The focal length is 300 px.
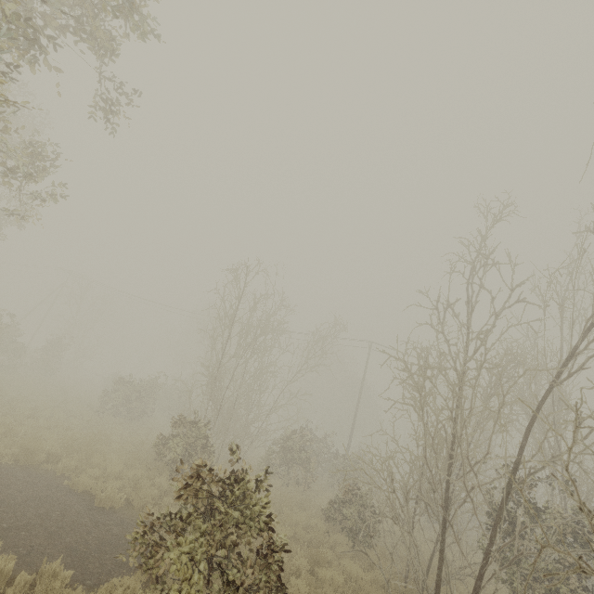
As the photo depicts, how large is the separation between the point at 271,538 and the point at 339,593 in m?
4.27

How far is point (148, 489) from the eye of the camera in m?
9.73

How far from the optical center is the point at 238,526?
5.05 meters

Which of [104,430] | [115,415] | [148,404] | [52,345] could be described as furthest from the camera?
[52,345]

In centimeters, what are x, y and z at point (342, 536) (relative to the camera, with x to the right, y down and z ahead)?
(165, 861, 1066)

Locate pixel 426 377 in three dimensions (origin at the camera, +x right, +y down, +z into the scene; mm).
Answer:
(3140, 1947, 7203)

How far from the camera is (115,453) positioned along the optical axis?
11.9 meters

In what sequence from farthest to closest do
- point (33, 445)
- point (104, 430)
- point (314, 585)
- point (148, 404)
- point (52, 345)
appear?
point (52, 345), point (148, 404), point (104, 430), point (33, 445), point (314, 585)

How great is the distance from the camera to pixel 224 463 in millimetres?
16234

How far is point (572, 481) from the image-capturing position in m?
2.43

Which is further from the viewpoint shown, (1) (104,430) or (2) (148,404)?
(2) (148,404)

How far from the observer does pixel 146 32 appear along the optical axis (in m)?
5.55

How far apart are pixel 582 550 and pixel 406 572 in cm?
521

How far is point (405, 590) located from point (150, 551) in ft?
23.6

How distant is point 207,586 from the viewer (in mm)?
4875

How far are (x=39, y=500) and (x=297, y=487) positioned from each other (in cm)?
1185

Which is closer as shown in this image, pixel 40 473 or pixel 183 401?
pixel 40 473

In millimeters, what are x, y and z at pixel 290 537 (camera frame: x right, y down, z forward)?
(-217, 8661, 10680)

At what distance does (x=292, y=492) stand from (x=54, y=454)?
11.0 metres

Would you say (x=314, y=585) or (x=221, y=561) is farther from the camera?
(x=314, y=585)

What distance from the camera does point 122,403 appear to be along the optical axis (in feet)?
65.4
